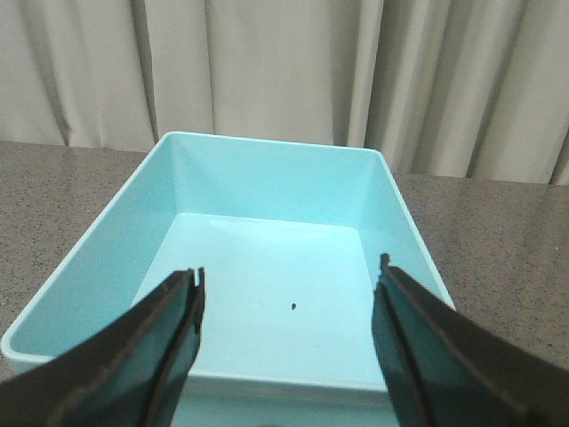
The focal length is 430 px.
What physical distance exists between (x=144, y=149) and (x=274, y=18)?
0.277 metres

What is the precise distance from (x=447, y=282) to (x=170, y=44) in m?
0.456

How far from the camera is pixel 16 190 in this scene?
1.781ft

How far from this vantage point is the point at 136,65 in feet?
2.006

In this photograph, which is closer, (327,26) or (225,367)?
(225,367)

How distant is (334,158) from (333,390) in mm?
305

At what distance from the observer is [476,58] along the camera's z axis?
24.67 inches

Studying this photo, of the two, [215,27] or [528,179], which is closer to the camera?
[215,27]

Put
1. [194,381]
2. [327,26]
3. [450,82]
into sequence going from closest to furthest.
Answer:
1. [194,381]
2. [327,26]
3. [450,82]

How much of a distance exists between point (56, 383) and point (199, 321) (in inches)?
2.00

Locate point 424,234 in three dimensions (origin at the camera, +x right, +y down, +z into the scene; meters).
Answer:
(0.170, 0.050, 0.535)

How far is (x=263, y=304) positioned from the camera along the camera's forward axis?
0.394 metres

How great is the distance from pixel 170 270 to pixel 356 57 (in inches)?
15.83

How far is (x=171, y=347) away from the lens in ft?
0.313

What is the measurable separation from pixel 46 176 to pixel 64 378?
58.9 cm

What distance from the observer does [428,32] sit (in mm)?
623

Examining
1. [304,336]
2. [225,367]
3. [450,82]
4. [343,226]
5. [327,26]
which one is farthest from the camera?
[450,82]

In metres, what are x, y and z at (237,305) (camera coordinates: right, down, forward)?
(-0.042, 0.100, 0.390)

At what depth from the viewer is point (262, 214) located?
0.519m

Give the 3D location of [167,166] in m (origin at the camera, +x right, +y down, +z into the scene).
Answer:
(-0.127, -0.029, 0.470)

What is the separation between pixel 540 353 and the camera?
37.4 cm

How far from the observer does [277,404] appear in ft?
0.720

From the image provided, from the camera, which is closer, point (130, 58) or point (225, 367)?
point (225, 367)
